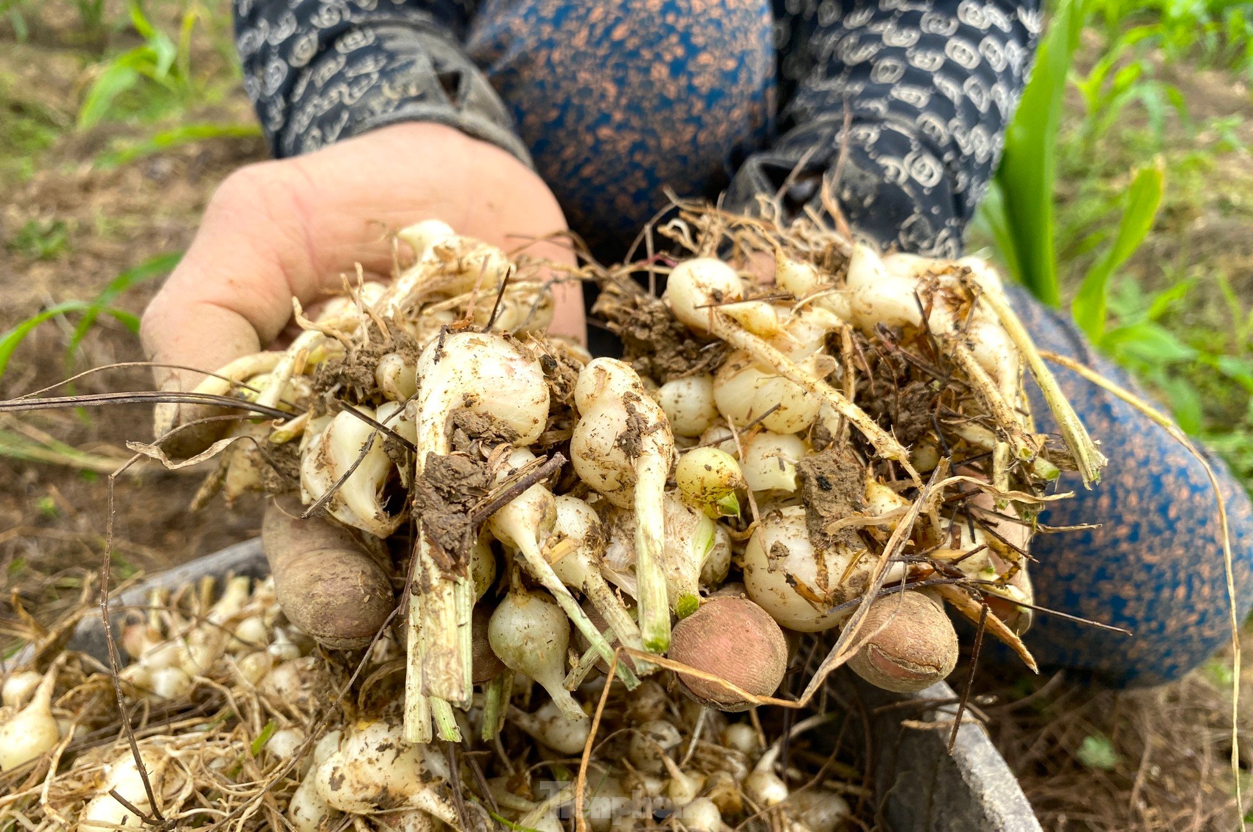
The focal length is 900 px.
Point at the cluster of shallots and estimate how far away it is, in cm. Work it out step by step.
Pixel: (674, 465)
Edge pixels: (223, 465), (1094, 471)
Apparent span = √((1094 - 223)² + (471 - 465)²) = 871 px
True span ≈ 14.5 cm
Distance = focal length × true span / apparent span = 900 × 14.5 / 871 = 15.0 cm
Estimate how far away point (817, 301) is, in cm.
17.1
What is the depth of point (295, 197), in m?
0.210
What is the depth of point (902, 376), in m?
0.163
